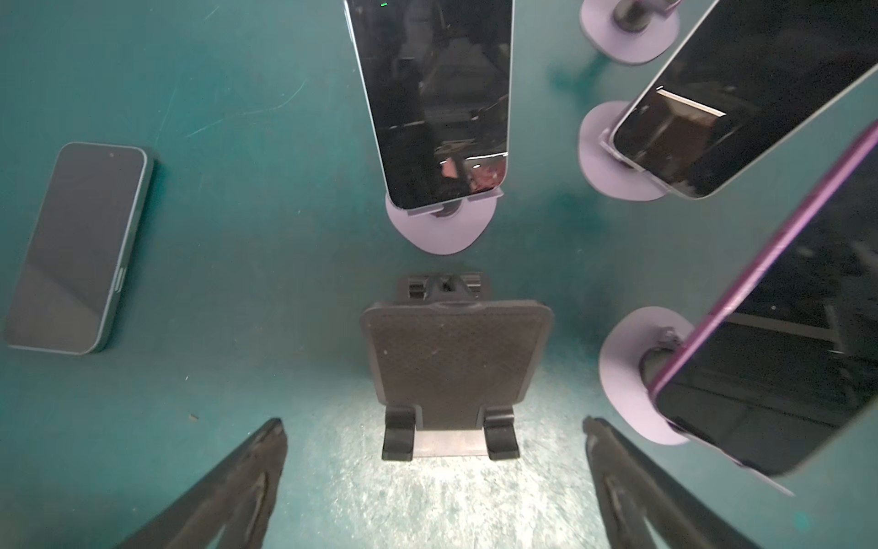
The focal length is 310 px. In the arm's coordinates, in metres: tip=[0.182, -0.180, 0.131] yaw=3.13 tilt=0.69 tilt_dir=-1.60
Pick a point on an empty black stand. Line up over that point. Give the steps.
Empty black stand: pixel (454, 362)
Going straight down, the gripper lands at: (428, 406)
Error right in the image ≈ 0.011 m
Error up in the image ≈ 0.020 m
Image right, in the arm's axes = (cos(yaw), sin(yaw)) = (cos(3.13), sin(3.13)) = (-1.000, 0.012)
Image up, in the arm's axes = (-sin(yaw), cos(yaw)) = (-0.012, -1.000)
Move = error right * image right + error up * image up = 0.011 * (-1.000, 0.012) + 0.020 * (-0.012, -1.000) = (-0.011, -0.020) m
Target = tip + move = (0.182, -0.180) + (-0.011, -0.020) = (0.171, -0.200) m
Length of the move = sqrt((-0.011)^2 + (-0.020)^2) = 0.023 m
Already lined up (within 0.02 m)? 0.023 >= 0.02, so no
